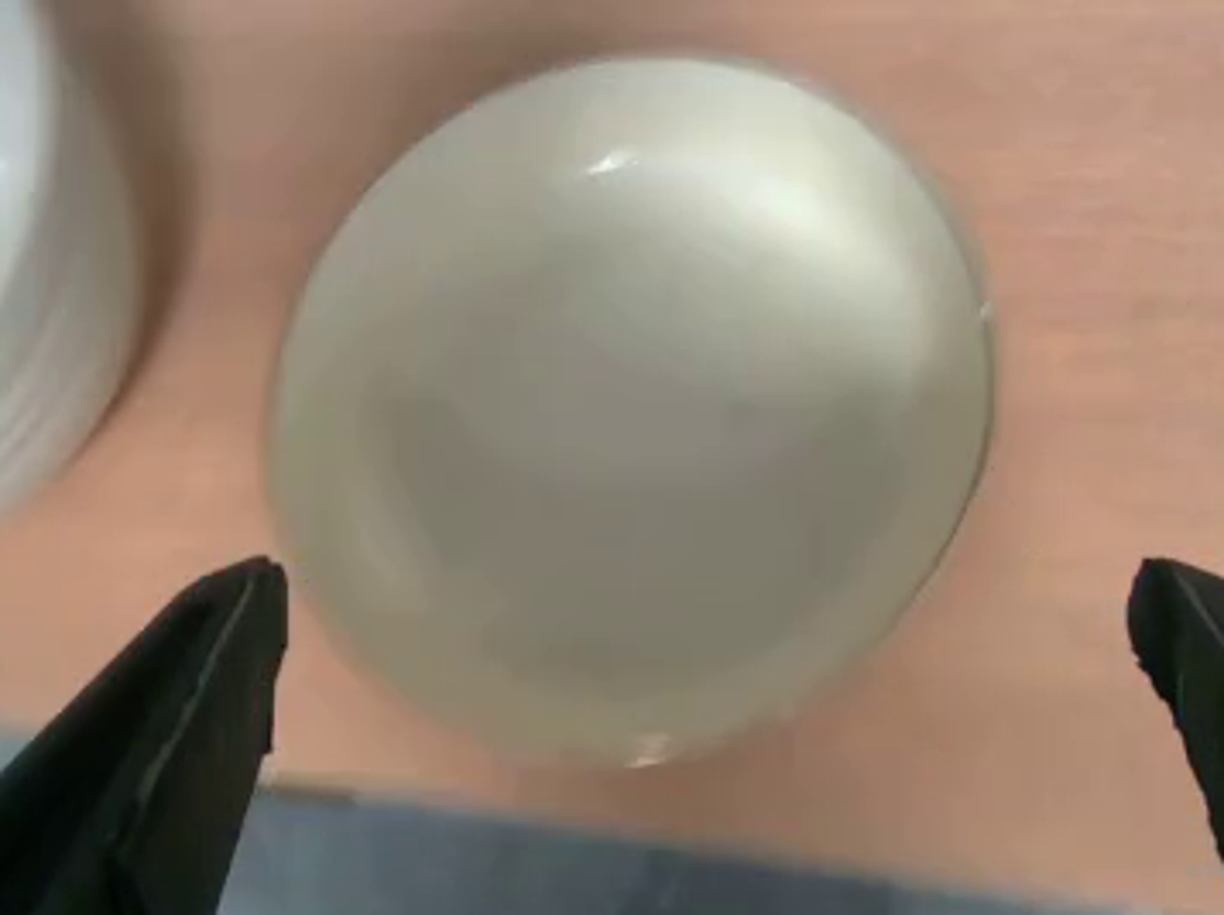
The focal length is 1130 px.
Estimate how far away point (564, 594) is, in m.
0.242
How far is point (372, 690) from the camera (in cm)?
24.5
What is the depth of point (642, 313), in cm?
25.6
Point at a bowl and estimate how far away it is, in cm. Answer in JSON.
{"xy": [632, 388], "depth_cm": 25.2}
